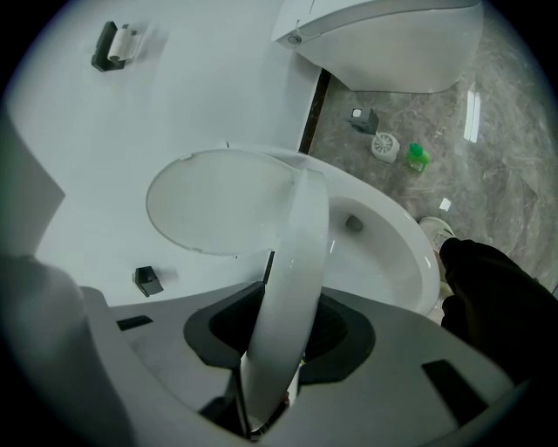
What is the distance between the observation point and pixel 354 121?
0.26 metres

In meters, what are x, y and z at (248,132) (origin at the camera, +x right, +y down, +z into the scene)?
(-0.150, -0.407, 0.546)

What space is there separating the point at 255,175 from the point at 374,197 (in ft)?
0.95

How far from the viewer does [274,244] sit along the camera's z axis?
487mm

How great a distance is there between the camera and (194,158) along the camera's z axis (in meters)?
0.25

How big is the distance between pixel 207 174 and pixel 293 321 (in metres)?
0.33

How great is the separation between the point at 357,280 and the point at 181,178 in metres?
0.58

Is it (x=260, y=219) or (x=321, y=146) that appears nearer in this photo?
(x=260, y=219)

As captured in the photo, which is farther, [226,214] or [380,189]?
[380,189]

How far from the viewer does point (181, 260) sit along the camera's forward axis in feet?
2.26

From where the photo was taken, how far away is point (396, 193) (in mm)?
464

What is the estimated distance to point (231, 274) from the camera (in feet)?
3.39

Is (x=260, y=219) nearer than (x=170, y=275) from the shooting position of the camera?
Yes

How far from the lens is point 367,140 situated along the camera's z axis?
516 mm

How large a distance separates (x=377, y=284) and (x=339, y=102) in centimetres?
89.9

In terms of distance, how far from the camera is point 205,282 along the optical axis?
899 mm

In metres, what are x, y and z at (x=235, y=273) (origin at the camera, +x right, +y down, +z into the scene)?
(-0.380, 0.471, 1.057)

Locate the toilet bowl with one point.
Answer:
(397, 240)
